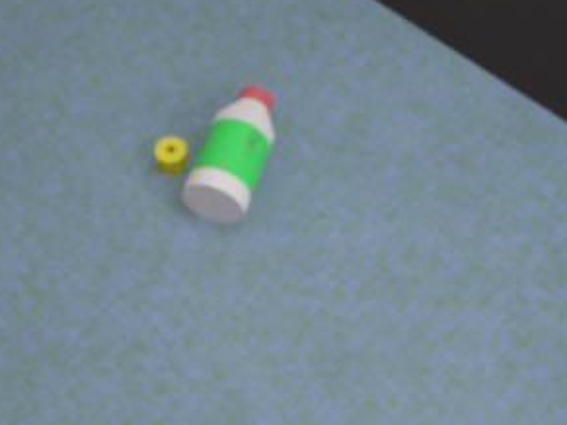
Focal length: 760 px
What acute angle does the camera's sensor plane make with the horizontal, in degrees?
approximately 32 deg
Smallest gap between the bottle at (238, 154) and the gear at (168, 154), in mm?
approximately 12 millimetres
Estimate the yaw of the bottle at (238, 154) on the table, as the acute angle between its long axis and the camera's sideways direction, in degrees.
approximately 73 deg
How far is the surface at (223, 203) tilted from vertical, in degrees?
approximately 1 deg
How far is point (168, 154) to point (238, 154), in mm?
approximately 65 millimetres
